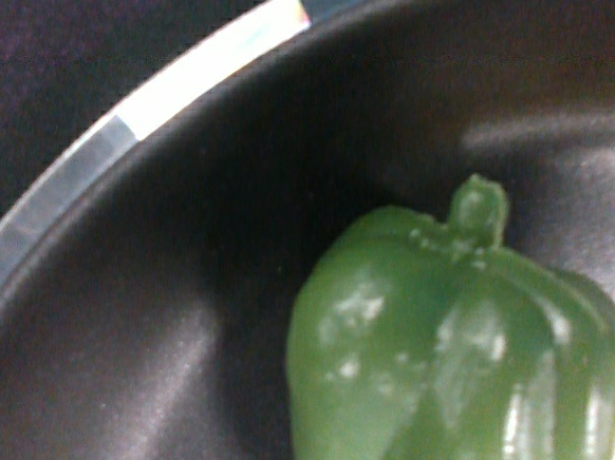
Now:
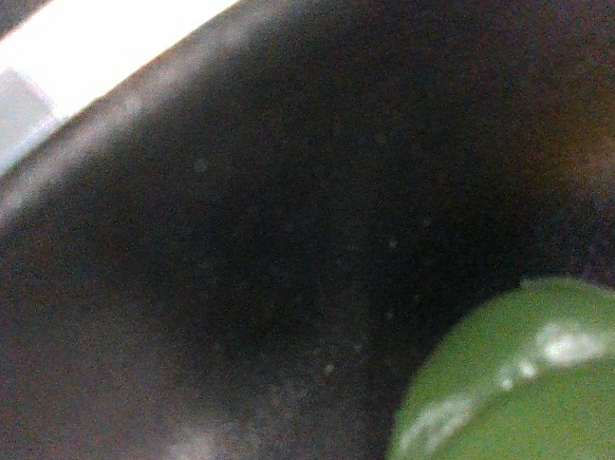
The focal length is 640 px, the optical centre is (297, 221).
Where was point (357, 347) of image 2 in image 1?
[294, 257]
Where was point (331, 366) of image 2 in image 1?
[280, 267]
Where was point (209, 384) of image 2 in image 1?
[210, 277]
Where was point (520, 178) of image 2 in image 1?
[381, 156]
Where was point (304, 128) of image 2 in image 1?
[253, 132]
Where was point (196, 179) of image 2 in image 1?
[201, 158]
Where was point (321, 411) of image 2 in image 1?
[276, 296]
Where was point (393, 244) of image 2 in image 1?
[311, 195]
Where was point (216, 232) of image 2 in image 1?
[211, 186]
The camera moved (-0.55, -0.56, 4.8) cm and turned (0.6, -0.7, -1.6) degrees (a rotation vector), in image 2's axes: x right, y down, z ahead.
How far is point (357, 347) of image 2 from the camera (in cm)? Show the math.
Same point in image 1: (294, 257)
Lens distortion: small
Without the rotation = (294, 257) rotated by (-0.6, 0.7, 1.6) degrees = (301, 264)
Disparity in y = 264 - 347 = -83 px
Pixels from centre = 264 - 221 = 43 px
Depth = (focal length * move down - pixels from centre * move ahead) / disparity = (640 * (-0.56) - 43 * 4.8) / (-83) = (-358.4 - 206.4) / (-83) = -564.8 / (-83) = 6.8 cm
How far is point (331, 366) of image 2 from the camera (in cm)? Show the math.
Same point in image 1: (280, 267)
Lens distortion: small
Without the rotation = (280, 267) rotated by (-0.6, 0.7, 1.6) degrees = (286, 273)
Disparity in y = 273 - 366 = -93 px
Pixels from centre = 273 - 221 = 52 px
Depth = (focal length * move down - pixels from centre * move ahead) / disparity = (640 * (-0.56) - 52 * 4.8) / (-93) = (-358.4 - 249.6) / (-93) = -608 / (-93) = 6.5 cm
